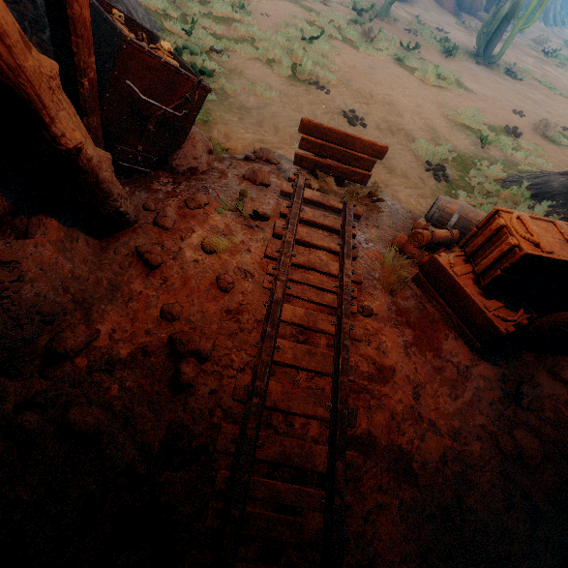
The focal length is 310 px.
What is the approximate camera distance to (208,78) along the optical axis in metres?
6.62

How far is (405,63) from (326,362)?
42.6 feet

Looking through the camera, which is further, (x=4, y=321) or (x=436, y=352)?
(x=436, y=352)

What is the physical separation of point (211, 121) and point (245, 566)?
19.1 feet

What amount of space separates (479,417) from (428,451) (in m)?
0.72

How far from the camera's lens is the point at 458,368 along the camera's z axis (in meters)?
3.22

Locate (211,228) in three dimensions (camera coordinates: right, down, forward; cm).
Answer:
(-82, -62, 349)

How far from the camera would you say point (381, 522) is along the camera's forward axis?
2274mm

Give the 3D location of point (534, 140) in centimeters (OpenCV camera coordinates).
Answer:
(801, -457, 1001)

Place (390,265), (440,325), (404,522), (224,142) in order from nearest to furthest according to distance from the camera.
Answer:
(404,522) → (440,325) → (390,265) → (224,142)

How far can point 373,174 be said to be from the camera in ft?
20.0

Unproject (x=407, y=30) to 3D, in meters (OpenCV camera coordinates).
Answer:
(5.97, -12.23, 15.22)

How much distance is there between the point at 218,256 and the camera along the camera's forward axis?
10.8 ft

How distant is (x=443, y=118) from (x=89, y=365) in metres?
10.6

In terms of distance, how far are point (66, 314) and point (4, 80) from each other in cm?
157

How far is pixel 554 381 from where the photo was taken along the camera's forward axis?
9.96 ft

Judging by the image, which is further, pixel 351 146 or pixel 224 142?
pixel 224 142

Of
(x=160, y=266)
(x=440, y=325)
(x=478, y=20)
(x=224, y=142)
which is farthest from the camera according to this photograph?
(x=478, y=20)

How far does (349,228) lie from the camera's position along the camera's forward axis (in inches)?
156

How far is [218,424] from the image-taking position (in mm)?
2370

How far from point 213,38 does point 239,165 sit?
19.2ft

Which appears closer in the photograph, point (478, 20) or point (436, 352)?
point (436, 352)

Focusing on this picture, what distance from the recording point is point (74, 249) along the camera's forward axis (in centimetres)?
260
